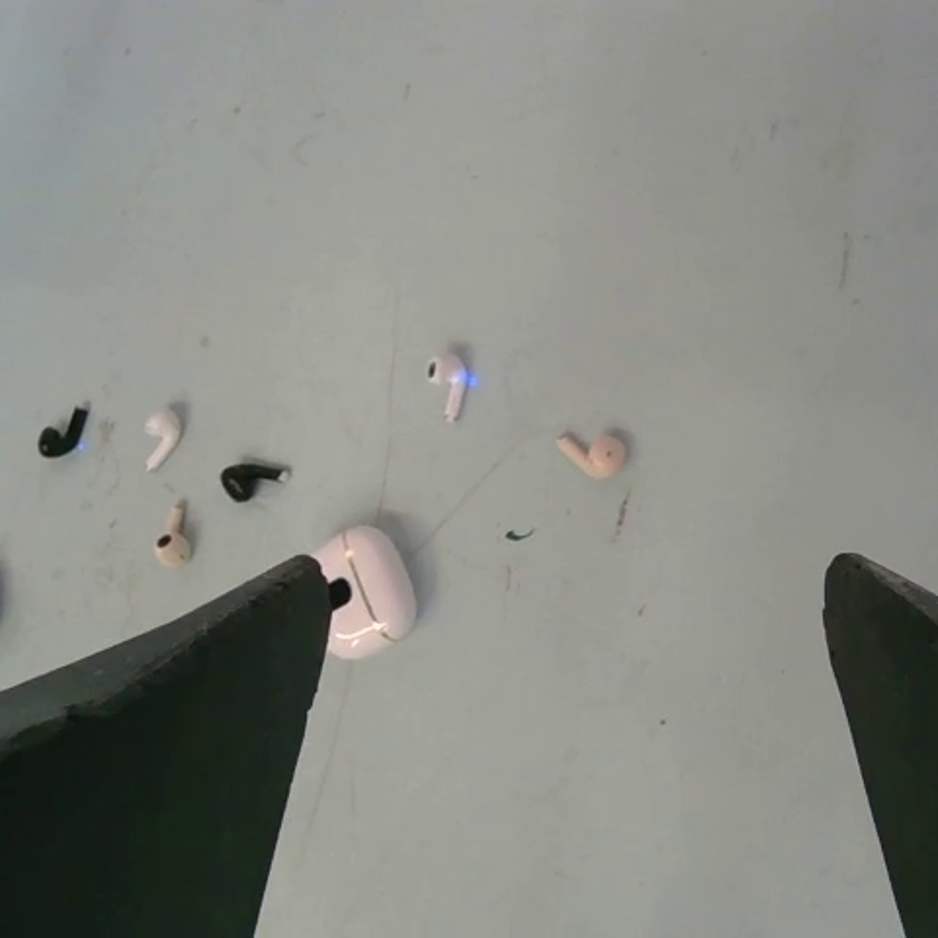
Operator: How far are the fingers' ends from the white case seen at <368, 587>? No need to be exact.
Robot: 22 cm from the fingertips.
